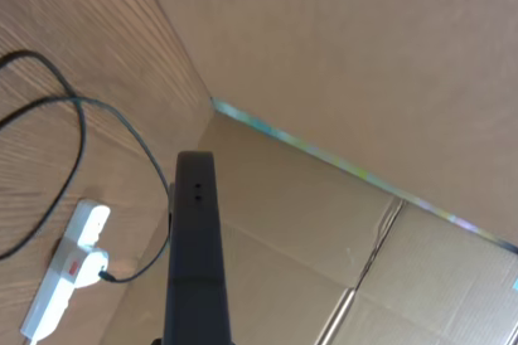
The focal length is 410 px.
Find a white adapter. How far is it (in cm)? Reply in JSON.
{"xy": [78, 262], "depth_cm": 52.2}
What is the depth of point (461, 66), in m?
0.321
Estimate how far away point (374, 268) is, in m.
0.835
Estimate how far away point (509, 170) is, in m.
0.463
